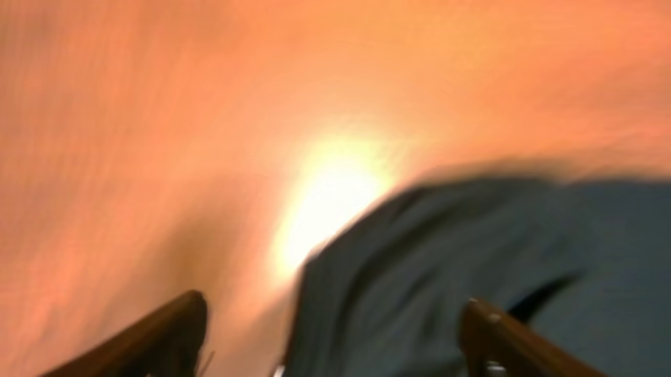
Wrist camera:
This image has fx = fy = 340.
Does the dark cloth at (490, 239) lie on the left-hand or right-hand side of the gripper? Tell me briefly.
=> Right for the dark cloth at (490, 239).
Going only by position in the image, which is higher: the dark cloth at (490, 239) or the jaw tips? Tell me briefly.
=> The dark cloth at (490, 239) is higher in the image.
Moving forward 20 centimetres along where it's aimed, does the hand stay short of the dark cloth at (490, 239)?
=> no
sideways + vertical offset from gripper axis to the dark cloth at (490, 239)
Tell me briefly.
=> Move 11.6 centimetres right and 7.5 centimetres down.
